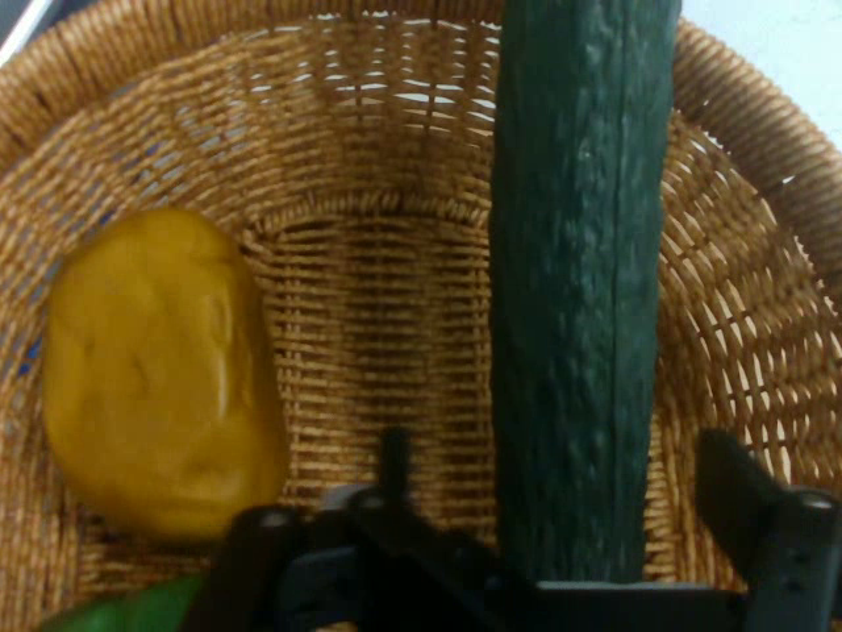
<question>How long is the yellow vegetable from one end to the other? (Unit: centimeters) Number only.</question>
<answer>8.7</answer>
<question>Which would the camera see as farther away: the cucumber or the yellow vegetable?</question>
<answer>yellow vegetable</answer>
